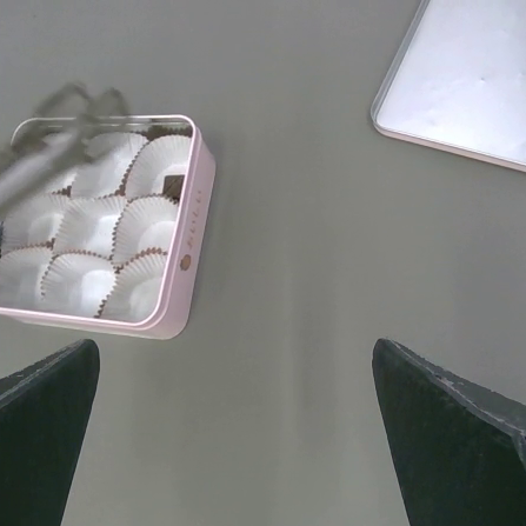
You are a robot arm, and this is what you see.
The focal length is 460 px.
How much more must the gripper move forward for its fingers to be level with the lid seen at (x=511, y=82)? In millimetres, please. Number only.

291

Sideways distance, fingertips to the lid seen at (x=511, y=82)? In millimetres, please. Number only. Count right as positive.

225

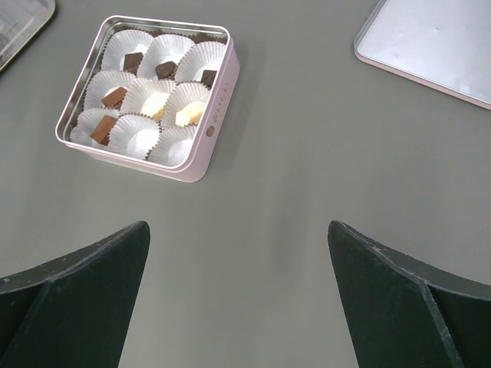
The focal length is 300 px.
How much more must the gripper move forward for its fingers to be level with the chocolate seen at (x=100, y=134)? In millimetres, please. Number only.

219

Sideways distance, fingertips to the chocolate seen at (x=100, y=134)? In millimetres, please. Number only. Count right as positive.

-183

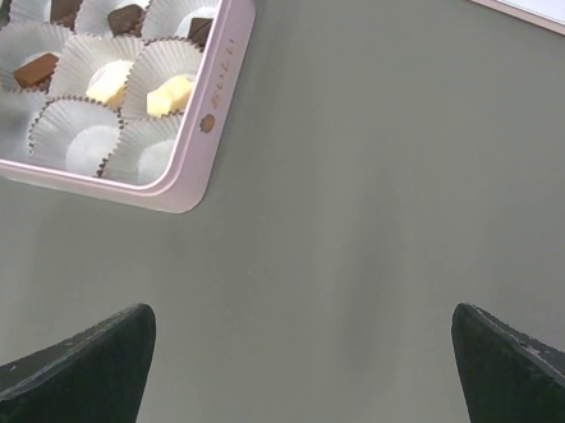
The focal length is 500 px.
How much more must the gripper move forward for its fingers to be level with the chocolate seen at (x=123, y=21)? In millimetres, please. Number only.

292

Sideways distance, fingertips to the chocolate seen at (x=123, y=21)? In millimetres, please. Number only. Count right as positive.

-140

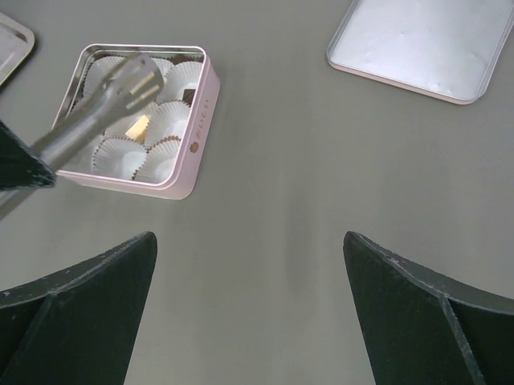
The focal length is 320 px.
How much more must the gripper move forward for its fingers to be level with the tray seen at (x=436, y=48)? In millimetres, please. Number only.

292

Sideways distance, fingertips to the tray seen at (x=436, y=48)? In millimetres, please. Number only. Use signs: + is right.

219

